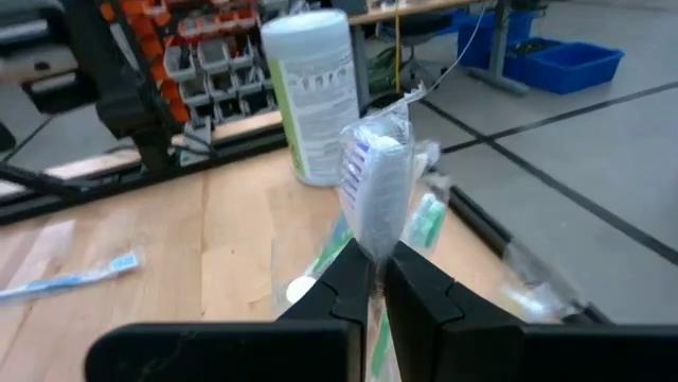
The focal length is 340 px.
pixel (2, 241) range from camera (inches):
19.4
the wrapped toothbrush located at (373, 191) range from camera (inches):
3.5
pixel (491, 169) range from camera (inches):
74.0
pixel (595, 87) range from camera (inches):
98.7
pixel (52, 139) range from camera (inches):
120.3
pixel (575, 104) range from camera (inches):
92.2
